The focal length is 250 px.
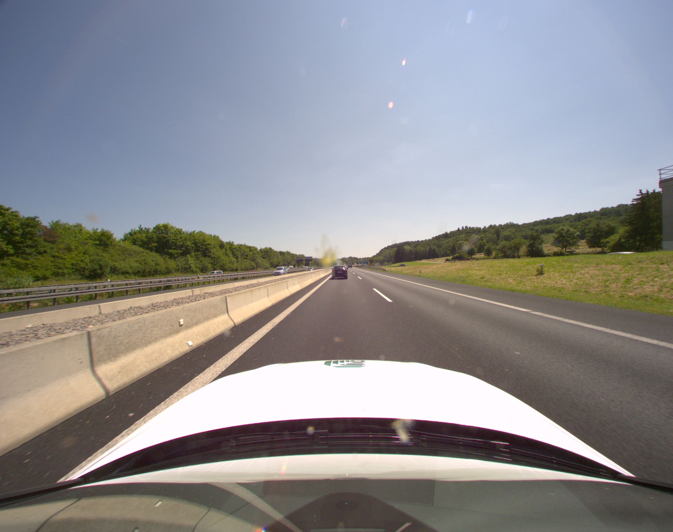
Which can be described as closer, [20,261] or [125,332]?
[125,332]

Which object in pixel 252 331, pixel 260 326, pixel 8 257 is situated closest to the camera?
pixel 252 331

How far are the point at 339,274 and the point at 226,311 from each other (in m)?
20.5

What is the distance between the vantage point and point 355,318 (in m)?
7.20

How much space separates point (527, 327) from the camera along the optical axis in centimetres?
583

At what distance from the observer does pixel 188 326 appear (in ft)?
16.0

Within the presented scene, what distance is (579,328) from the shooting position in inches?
227

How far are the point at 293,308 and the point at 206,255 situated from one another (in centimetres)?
7842

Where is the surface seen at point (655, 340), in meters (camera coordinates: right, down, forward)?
(5.95, 1.41, 4.76)

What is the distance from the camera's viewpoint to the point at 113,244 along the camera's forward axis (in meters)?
52.1

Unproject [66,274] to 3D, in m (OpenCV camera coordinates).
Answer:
(-43.87, 1.65, 40.22)

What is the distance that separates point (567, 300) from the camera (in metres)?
9.72

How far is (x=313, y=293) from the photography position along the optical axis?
1372 cm

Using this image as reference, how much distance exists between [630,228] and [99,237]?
110m

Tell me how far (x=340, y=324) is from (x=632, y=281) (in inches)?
597

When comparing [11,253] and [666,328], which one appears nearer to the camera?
[666,328]

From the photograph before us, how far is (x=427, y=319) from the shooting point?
6867 millimetres

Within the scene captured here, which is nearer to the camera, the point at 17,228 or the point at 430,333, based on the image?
the point at 430,333

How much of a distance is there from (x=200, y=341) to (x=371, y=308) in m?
5.44

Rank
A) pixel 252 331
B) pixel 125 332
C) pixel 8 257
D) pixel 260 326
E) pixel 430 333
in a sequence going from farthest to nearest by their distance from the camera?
pixel 8 257
pixel 260 326
pixel 252 331
pixel 430 333
pixel 125 332

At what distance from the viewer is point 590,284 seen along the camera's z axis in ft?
44.1

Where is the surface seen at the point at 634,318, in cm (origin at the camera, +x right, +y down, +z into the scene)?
(768, 140, 659)

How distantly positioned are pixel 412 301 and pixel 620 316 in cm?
586
